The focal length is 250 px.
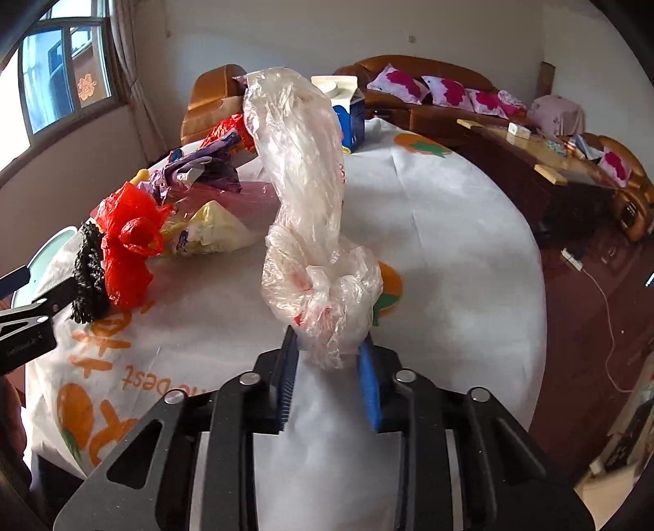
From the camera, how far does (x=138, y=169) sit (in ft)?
5.90

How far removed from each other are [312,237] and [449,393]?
8.9 centimetres

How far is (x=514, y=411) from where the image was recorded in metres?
0.09

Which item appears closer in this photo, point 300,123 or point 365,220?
point 300,123

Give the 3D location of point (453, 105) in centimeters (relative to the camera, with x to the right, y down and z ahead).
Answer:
(121.6, -152.2, 176.5)

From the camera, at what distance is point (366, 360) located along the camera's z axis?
9.0cm

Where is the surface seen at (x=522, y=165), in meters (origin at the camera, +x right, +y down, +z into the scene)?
(0.949, -0.489, 0.851)

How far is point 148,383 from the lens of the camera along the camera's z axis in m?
0.11

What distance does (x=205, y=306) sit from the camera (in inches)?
6.07

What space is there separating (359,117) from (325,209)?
0.27 m

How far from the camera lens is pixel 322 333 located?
101mm

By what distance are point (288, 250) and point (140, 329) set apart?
0.13m

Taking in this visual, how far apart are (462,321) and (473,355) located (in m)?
0.02

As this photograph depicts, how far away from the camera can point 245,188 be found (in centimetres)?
18.9

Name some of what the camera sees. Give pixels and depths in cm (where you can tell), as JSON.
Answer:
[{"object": "red bag", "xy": [131, 245], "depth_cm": 12.4}, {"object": "clear plastic bag", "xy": [303, 172]}, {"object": "cluttered low table", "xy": [544, 163]}]

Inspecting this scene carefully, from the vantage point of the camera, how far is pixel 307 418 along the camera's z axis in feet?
0.33

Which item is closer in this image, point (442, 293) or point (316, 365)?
point (316, 365)

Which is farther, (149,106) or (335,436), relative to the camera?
(149,106)
